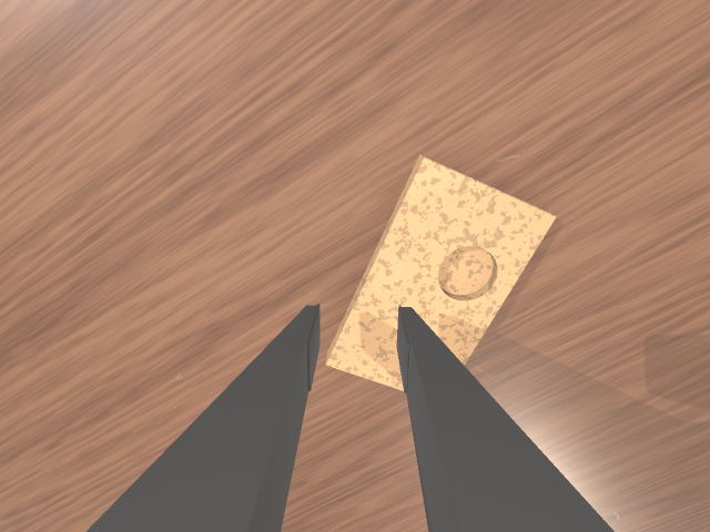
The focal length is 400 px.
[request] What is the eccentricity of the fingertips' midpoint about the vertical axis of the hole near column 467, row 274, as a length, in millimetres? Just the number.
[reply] 44
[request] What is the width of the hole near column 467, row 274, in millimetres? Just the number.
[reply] 23
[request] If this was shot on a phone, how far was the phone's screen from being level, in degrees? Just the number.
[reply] 22
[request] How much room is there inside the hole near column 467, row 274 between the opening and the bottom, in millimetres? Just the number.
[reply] 5
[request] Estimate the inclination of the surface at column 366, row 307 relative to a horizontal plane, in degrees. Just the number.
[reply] 0
